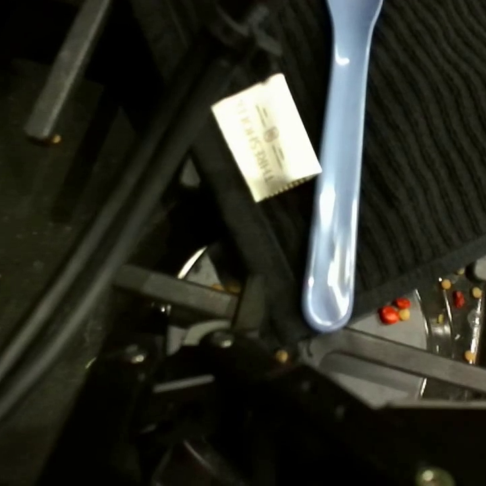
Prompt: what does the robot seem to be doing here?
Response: maybe reaching for the blue utensil

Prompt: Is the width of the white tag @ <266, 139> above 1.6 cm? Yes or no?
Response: Yes.

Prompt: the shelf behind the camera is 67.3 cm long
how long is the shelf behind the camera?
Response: 67.3 cm

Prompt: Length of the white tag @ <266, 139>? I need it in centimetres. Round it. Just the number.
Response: 4

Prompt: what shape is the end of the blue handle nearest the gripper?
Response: it's smooth and rounded.

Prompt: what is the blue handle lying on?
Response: a black ribbed cloth

